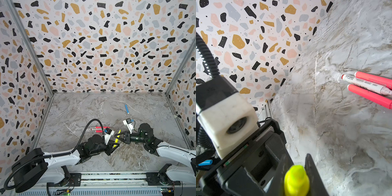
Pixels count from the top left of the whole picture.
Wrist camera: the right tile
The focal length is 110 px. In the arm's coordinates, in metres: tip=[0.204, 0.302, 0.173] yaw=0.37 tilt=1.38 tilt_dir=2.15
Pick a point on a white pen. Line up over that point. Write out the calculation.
White pen: at (367, 85)
Spot straight below the gripper: (371, 185)
Offset right in the image ≈ 0.074 m (as if seen from straight overhead; perspective puts the point's pixel left of the landing spot)
Offset up in the image ≈ 0.144 m
Image right, in the arm's axes = (cos(yaw), sin(yaw)) = (cos(0.37), sin(0.37)) = (0.932, 0.362)
Image up, in the arm's axes = (-sin(yaw), cos(yaw)) = (-0.362, 0.932)
Move = offset right · image right + offset up · image up = 0.074 · (0.932, 0.362) + 0.144 · (-0.362, 0.932) = (0.017, 0.161) m
New position = tip + move = (0.204, 0.302) + (0.017, 0.161) = (0.221, 0.463) m
Distance to move = √(0.017² + 0.161²) = 0.162 m
Lined up before moving (within 0.02 m)? 0.162 ≥ 0.02, so no
